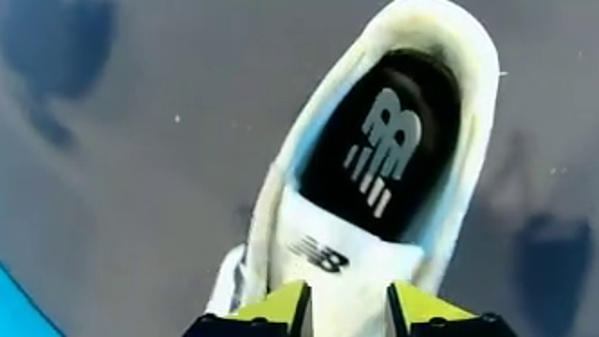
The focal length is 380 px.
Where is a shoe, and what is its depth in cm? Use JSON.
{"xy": [372, 177], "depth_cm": 18.7}
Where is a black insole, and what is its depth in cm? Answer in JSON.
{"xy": [387, 145], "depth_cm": 18.7}
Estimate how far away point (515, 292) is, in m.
0.21
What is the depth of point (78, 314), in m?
0.24
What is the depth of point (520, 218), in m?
0.22
